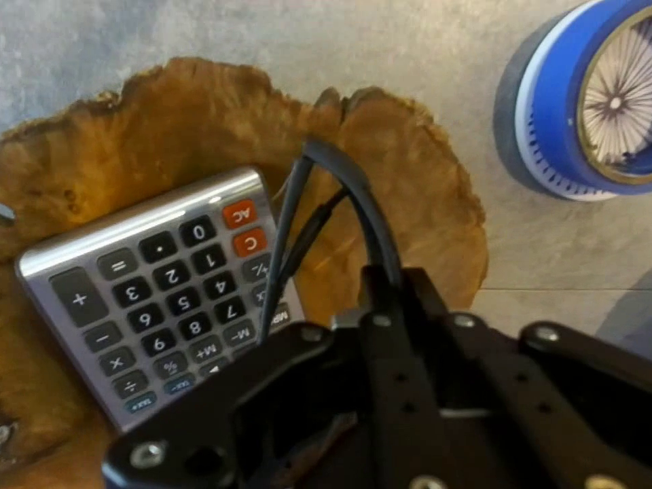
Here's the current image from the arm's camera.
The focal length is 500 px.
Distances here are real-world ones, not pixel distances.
Any idea how far the point at column 530, row 293 is from the point at column 559, row 77? Round it. Write numbers in words. Five inches
I'd like to know the distance between the grey calculator at pixel column 165, row 284 and the point at column 609, row 57. Round it. Write numbers in words. Nine inches
closest to cam between the grey calculator at pixel column 165, row 284 and the point at column 526, row 230? The grey calculator at pixel column 165, row 284
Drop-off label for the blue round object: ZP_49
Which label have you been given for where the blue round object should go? The blue round object should go to ZP_49.
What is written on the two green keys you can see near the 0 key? They're orange-red, reading AC and C.
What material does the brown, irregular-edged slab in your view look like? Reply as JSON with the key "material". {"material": "wood"}
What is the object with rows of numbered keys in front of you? A calculator
